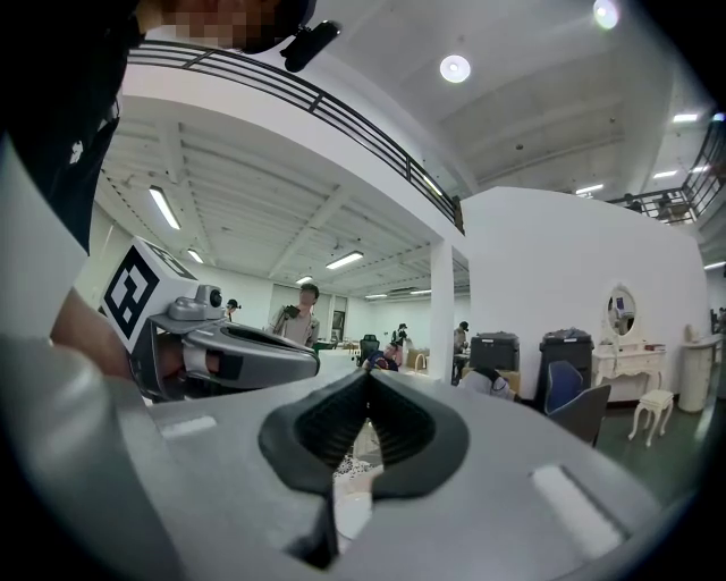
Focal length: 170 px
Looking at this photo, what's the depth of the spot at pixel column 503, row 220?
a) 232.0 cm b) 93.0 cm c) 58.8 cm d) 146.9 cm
a)
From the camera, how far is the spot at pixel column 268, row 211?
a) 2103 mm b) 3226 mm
a)
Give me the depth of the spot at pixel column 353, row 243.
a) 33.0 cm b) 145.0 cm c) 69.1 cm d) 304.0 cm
d)
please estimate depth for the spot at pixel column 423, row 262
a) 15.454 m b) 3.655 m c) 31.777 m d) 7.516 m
b)
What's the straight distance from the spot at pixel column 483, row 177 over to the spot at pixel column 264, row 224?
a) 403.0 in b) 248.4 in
b)
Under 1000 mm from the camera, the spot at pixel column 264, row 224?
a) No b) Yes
a)
